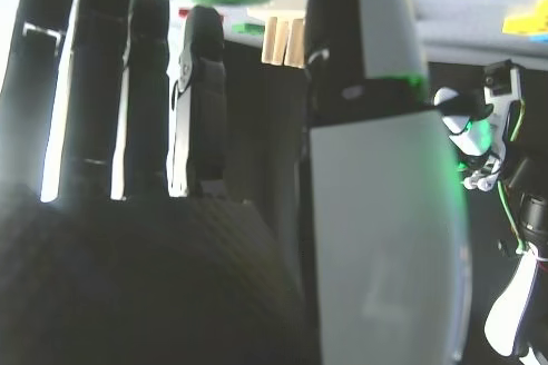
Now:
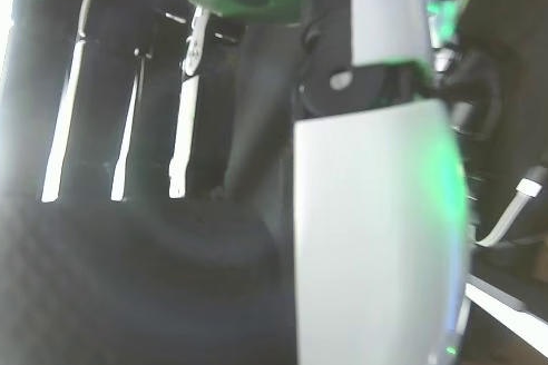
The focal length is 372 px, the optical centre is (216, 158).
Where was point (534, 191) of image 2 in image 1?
out of view
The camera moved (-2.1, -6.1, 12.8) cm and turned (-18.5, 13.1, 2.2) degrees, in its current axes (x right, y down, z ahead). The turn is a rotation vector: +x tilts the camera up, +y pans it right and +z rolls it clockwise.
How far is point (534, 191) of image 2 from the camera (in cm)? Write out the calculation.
Match in image 1: out of view, so can't triangulate
Depth ~ 51.9 cm
